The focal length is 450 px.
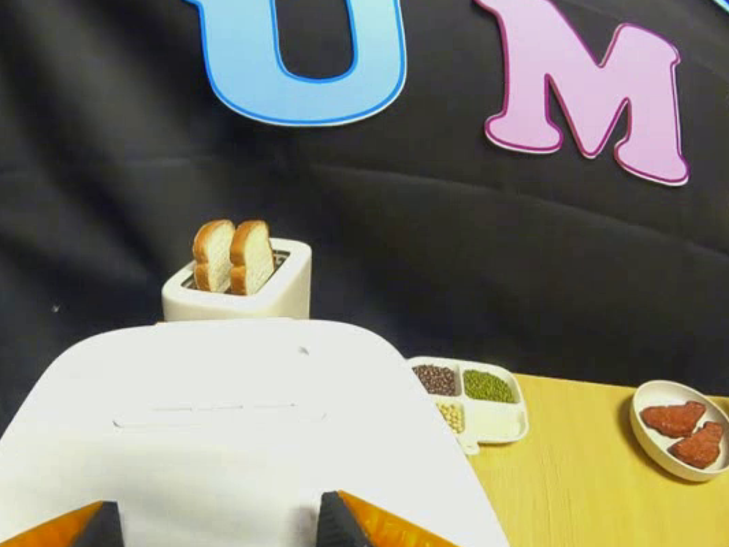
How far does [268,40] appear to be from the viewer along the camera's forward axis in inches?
20.36

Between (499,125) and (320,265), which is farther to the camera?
(320,265)

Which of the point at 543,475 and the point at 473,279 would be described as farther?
the point at 473,279

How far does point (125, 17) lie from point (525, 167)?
24.42 inches

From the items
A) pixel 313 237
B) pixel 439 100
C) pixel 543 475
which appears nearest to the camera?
pixel 543 475

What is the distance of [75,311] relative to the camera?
2.162ft

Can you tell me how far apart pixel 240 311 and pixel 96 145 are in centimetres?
41.5

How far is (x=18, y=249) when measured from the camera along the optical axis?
0.595 m

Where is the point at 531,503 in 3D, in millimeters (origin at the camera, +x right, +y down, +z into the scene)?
(192, 243, 368)

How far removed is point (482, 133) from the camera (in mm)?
565

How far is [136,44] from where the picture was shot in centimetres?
50.7

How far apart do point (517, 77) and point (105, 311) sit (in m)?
0.790

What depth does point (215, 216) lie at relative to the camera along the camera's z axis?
608 millimetres

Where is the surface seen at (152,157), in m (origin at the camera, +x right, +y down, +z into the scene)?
(-0.295, -0.205, 0.571)

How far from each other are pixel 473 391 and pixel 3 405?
2.880 ft

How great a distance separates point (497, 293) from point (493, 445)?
0.266m

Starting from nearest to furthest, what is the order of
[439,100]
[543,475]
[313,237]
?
[543,475] < [439,100] < [313,237]

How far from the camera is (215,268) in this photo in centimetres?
44.0

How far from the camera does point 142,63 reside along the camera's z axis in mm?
520

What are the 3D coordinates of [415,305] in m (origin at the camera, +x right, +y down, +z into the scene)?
(0.077, 0.052, 0.657)

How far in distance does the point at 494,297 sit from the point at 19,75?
33.85 inches

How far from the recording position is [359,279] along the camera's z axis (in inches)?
25.31

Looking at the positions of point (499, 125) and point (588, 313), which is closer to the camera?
point (499, 125)
